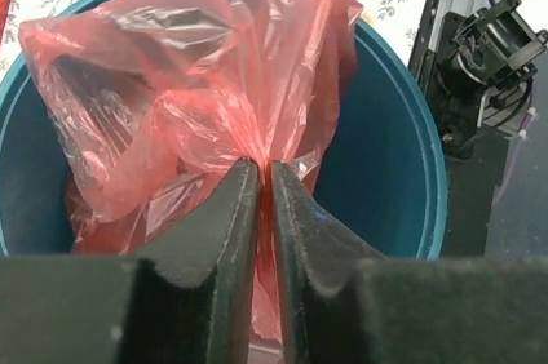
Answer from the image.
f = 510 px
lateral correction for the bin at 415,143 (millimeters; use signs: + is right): 88
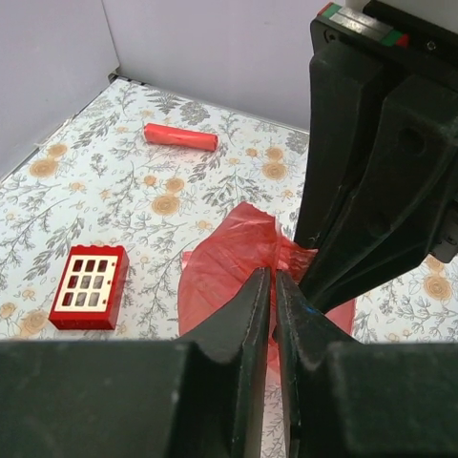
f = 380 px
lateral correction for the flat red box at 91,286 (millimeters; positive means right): -212
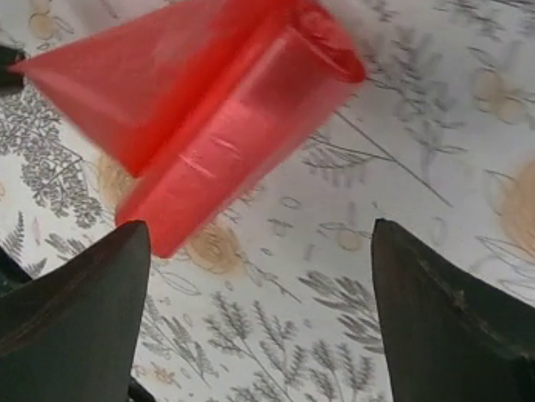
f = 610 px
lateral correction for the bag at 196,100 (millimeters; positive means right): -20
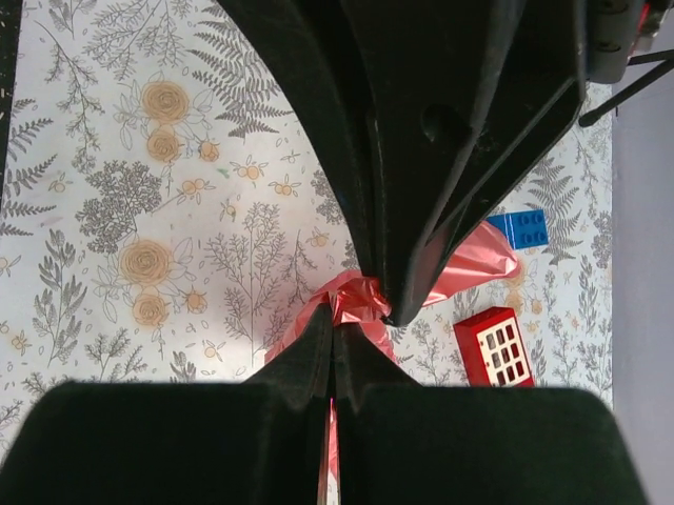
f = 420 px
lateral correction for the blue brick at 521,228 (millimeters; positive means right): 159
